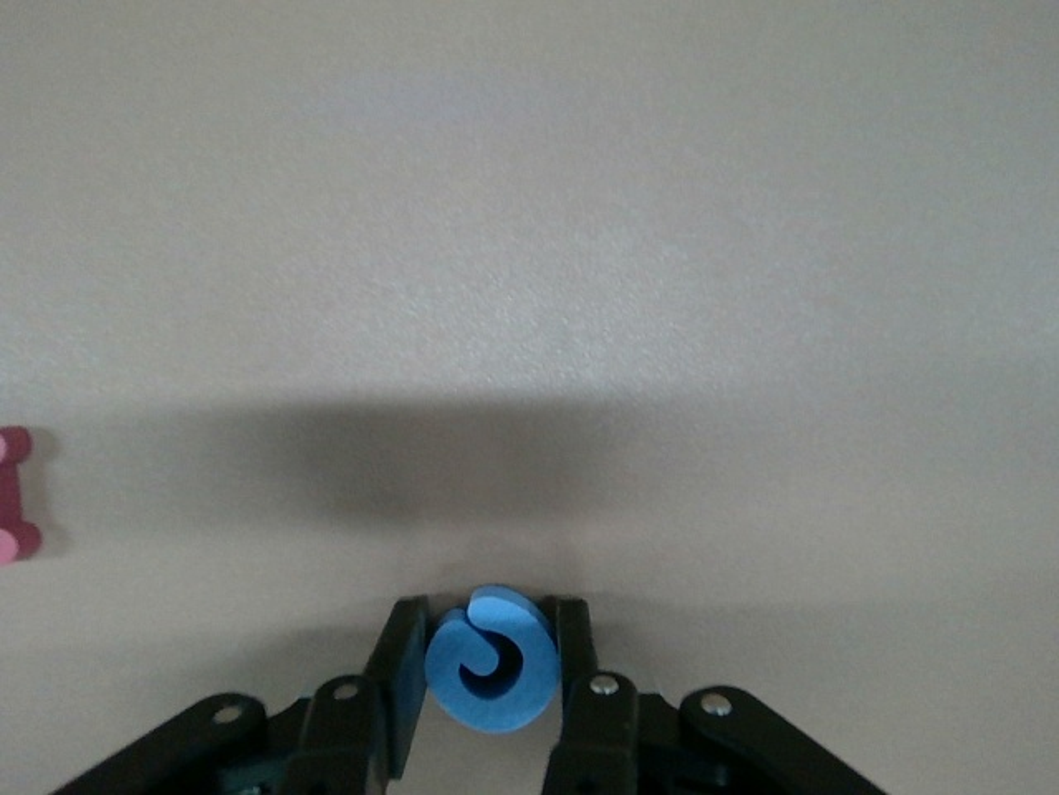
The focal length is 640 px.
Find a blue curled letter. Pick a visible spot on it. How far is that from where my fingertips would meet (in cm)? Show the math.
Where the fingertips would meet: pixel (491, 633), depth ≈ 16.4 cm
Blue curled letter: pixel (490, 655), depth ≈ 14.4 cm
Forward = object depth − fingertip depth = 14.4 − 16.4 = -2.0 cm
Right of the fingertips ≈ 0.1 cm
Down from the fingertips ≈ -0.2 cm
Straight-line distance = √(forward² + right² + down²) = √((-2.0)² + 0.1² + (-0.2)²) = 2.0 cm
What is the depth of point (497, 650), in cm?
14.5
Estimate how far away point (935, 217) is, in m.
0.157
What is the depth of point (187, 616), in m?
0.151
